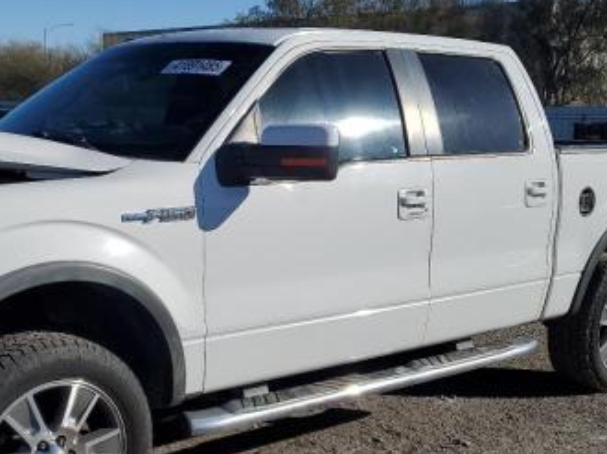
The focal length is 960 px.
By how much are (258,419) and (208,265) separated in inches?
26.4

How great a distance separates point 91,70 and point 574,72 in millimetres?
52505

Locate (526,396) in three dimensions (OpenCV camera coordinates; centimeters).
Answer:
(134, 102, 589)

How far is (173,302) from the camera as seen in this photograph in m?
3.62

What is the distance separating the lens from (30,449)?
3.23 meters

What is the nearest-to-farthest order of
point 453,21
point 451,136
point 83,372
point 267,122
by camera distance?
point 83,372 < point 267,122 < point 451,136 < point 453,21

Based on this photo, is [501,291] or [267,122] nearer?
[267,122]

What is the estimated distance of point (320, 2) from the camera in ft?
189

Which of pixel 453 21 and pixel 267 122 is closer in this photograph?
pixel 267 122

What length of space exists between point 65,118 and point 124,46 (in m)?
0.66

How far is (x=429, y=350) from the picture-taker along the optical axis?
500 centimetres

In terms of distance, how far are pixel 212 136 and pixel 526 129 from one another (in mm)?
2165

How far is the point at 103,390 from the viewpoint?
3389 mm

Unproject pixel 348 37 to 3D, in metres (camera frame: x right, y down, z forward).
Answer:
(0.20, -0.87, 4.55)

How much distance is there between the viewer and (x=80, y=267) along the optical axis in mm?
3321

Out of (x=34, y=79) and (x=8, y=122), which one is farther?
(x=34, y=79)

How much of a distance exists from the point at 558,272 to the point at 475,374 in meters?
1.21

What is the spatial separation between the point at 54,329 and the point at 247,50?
1513mm

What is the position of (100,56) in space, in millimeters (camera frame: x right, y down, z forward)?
(-1042, -877, 4909)

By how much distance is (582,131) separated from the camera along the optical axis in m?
27.2

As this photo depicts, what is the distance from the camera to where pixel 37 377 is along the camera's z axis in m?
3.18

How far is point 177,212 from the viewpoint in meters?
3.63

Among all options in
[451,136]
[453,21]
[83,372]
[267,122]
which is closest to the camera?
[83,372]
